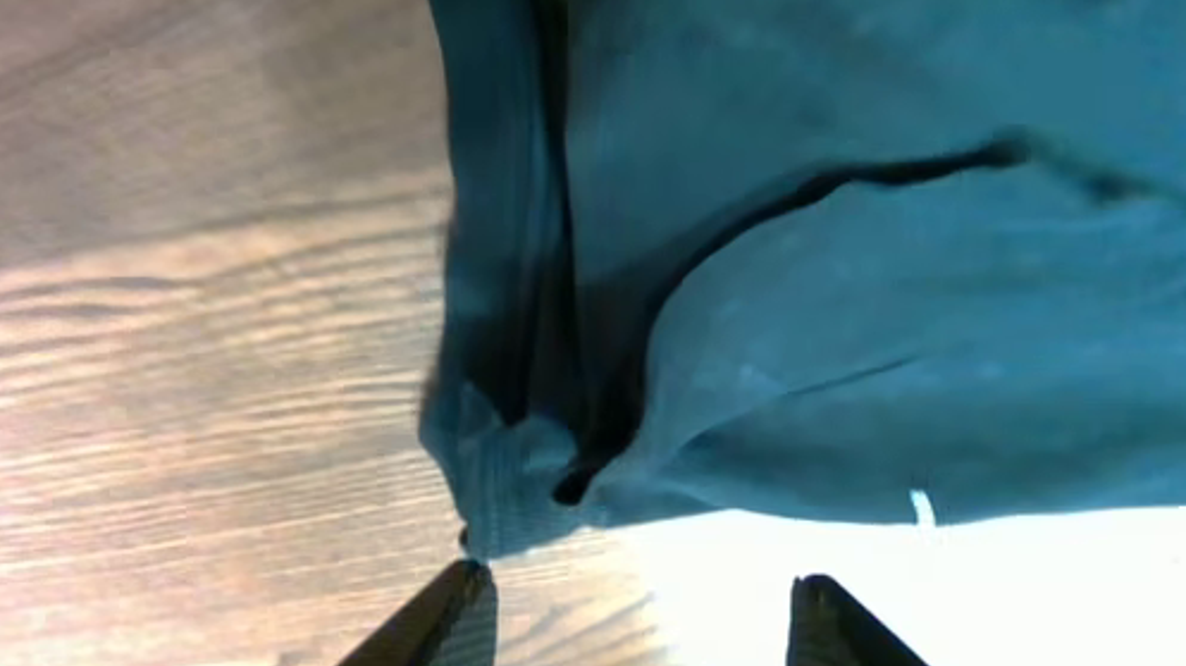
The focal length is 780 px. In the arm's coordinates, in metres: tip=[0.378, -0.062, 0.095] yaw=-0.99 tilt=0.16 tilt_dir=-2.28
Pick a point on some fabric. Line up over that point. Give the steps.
Fabric: pixel (927, 237)
Spot straight below the gripper: (624, 216)
Error right in the image ≈ 0.072 m
Error up in the image ≈ -0.005 m
Image right, in the arm's axes = (cos(yaw), sin(yaw)) = (cos(-0.99), sin(-0.99)) = (0.549, -0.836)
Image up, in the arm's axes = (-sin(yaw), cos(yaw)) = (0.836, 0.549)
Move = error right × image right + error up × image up = 0.072 × (0.549, -0.836) + (-0.005) × (0.836, 0.549) = (0.035, -0.063) m
Target = tip + move = (0.378, -0.062) + (0.035, -0.063) = (0.413, -0.125) m
Length of the move = √(0.035² + (-0.063)²) = 0.072 m
Already lined up (within 0.02 m)? 0.072 ≥ 0.02, so no
